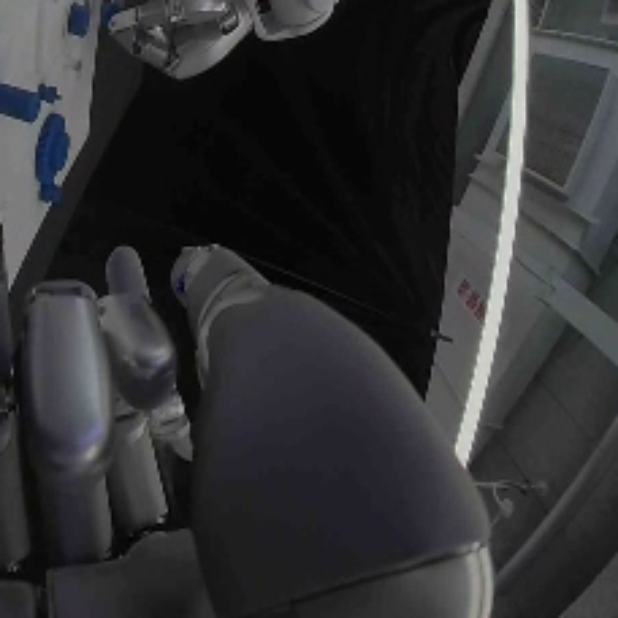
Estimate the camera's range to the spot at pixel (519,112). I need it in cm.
The camera is 152.6 centimetres from the spot at pixel (519,112).

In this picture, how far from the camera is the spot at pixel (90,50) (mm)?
It's 276 millimetres away.

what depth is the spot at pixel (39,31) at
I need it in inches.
The spot at pixel (39,31) sits about 6.1 inches away.

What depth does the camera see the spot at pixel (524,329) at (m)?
Roughly 2.194 metres from the viewpoint.

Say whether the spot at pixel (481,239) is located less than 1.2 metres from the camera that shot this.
No

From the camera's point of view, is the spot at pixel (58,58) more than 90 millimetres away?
Yes

